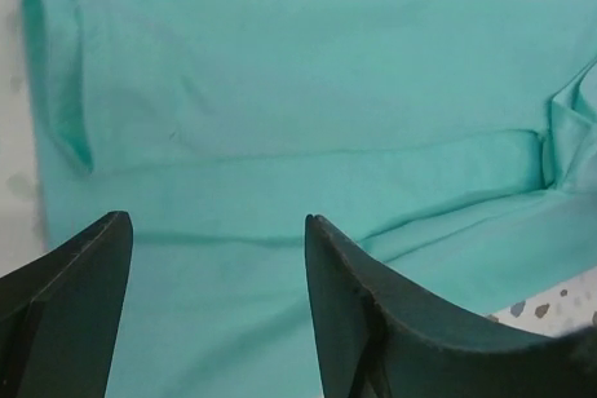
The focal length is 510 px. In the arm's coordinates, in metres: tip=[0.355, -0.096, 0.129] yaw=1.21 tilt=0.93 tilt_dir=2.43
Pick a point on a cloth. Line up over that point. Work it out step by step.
Cloth: pixel (464, 129)
Where the gripper would land: (125, 191)
Offset right in the picture ~ 0.244 m
Offset up in the picture ~ 0.035 m
Picture right, in the arm's axes = (cos(yaw), sin(yaw)) = (cos(1.21), sin(1.21)) = (0.353, 0.936)
Picture up, in the arm's axes = (-sin(yaw), cos(yaw)) = (-0.936, 0.353)
Move = offset right * picture right + offset up * picture up = 0.244 * (0.353, 0.936) + 0.035 * (-0.936, 0.353) = (0.053, 0.241) m
Goal = tip + move = (0.355, -0.096) + (0.053, 0.241) = (0.408, 0.145) m
Length of the move = sqrt(0.053**2 + 0.241**2) = 0.247 m
Lined up already (within 0.02 m)? 0.247 >= 0.02, so no
